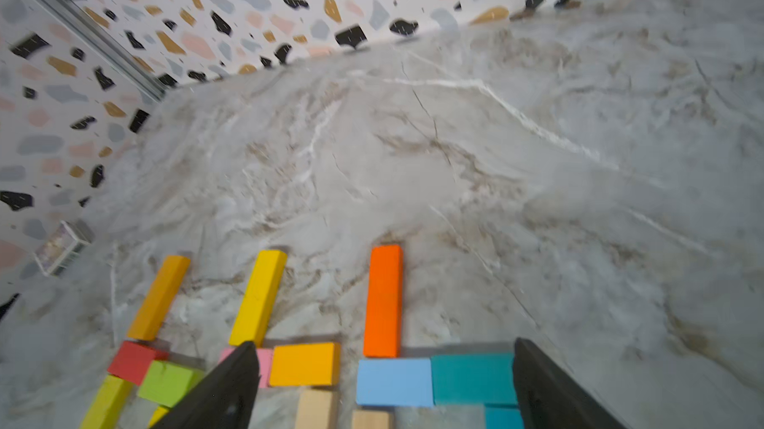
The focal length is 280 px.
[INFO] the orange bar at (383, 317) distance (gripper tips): 15.6 centimeters.
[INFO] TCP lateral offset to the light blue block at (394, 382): Right: 0.4 centimeters.
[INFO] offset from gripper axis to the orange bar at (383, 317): Left: 0.5 centimeters / down: 10.9 centimeters.
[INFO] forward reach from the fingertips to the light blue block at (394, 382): 7.1 centimeters.
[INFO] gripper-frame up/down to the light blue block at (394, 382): Down: 12.9 centimeters.
